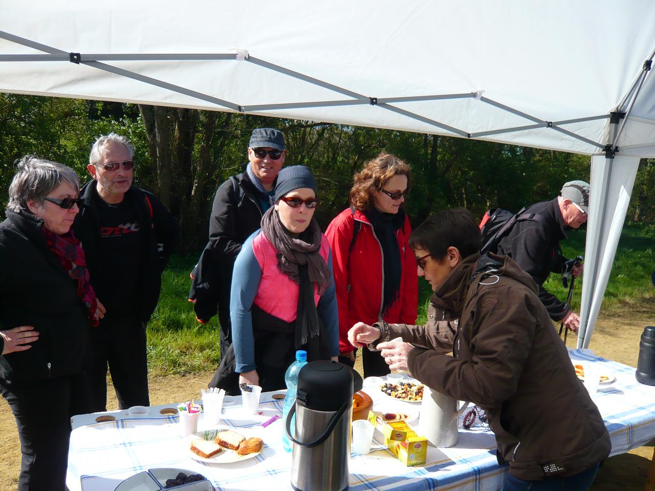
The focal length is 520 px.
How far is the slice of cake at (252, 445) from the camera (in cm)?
175.6
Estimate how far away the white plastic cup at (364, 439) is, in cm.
179.3
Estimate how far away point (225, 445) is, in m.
1.717
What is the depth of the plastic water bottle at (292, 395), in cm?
188.5
